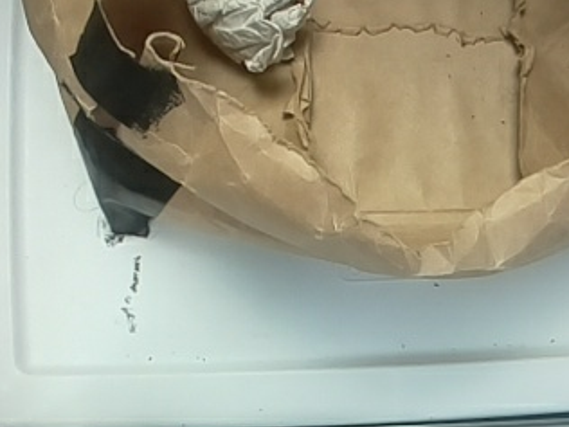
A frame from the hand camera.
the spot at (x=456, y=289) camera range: 27.8 cm
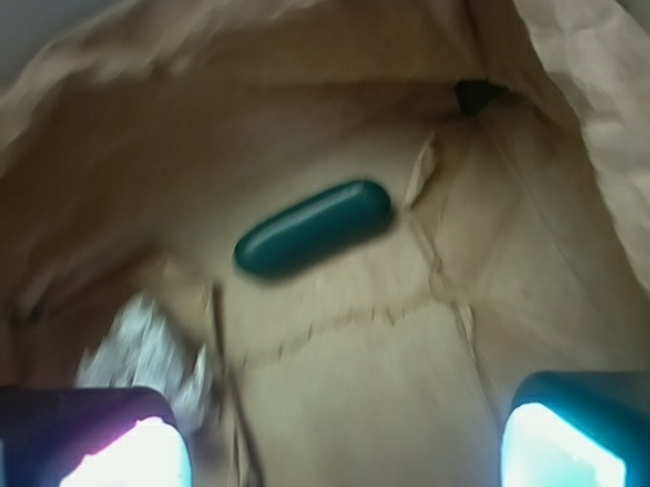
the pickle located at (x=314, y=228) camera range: 18.5 cm
